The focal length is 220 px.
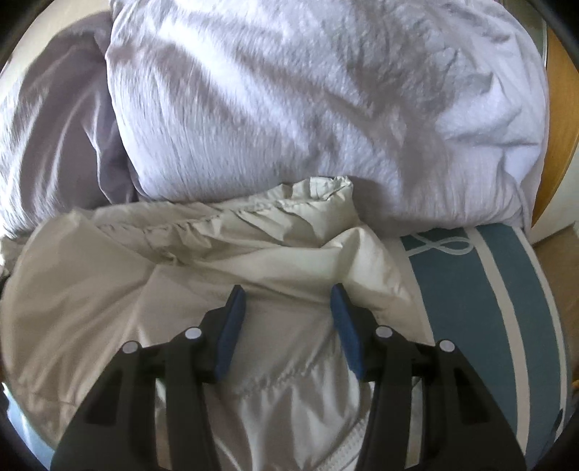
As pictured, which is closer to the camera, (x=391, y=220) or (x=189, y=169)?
(x=189, y=169)

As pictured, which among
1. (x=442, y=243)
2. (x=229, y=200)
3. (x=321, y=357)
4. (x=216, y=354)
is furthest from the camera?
(x=442, y=243)

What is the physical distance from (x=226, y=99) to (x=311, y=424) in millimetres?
189

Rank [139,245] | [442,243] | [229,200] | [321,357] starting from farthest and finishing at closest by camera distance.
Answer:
[442,243] → [229,200] → [139,245] → [321,357]

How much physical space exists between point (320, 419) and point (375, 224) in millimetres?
156

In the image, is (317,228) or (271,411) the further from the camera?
(317,228)

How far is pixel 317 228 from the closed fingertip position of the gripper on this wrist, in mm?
47

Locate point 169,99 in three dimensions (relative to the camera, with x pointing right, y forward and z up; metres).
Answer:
(-0.081, 0.115, 0.094)

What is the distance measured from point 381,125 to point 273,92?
7.4cm

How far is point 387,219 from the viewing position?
0.18 meters

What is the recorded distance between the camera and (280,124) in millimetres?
123

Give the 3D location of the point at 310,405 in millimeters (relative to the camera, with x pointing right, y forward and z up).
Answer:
(11, 88, -85)

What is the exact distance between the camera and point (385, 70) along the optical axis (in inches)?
4.13

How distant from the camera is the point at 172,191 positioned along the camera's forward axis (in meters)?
0.17

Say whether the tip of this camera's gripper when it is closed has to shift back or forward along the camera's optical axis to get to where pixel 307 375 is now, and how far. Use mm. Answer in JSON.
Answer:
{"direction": "back", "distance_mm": 30}

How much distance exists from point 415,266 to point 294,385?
0.16 meters

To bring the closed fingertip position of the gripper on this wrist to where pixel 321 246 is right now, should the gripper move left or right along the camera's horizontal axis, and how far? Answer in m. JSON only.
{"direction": "right", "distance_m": 0.020}

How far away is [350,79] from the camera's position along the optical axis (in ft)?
0.35

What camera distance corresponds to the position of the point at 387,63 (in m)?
0.10

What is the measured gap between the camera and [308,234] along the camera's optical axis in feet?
0.47

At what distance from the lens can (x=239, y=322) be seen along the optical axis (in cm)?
10.0

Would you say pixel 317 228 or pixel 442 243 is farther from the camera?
pixel 442 243

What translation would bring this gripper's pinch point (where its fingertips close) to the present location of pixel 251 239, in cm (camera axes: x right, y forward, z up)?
(-2.5, 1.4, 3.4)

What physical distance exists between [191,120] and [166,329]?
0.425 feet

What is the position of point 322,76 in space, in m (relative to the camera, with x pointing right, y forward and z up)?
(0.020, 0.106, 0.094)

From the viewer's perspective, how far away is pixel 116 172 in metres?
0.18

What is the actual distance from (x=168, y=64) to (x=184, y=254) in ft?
0.46
